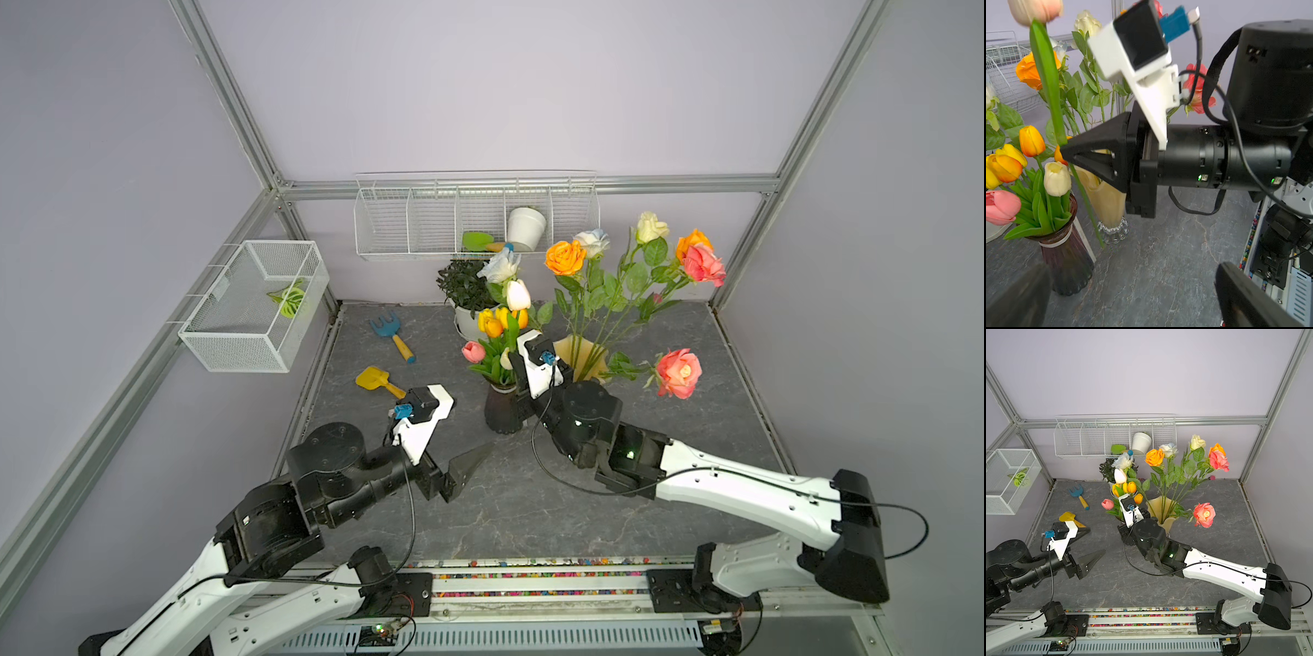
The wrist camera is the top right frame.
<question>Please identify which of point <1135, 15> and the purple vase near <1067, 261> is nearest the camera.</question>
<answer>Point <1135, 15></answer>
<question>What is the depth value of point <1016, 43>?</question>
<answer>20.1 inches</answer>
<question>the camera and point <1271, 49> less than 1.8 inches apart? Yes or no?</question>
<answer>No</answer>
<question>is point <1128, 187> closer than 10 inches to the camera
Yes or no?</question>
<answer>Yes</answer>
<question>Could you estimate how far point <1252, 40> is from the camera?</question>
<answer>4.4 inches</answer>
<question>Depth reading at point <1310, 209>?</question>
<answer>15.5 inches</answer>
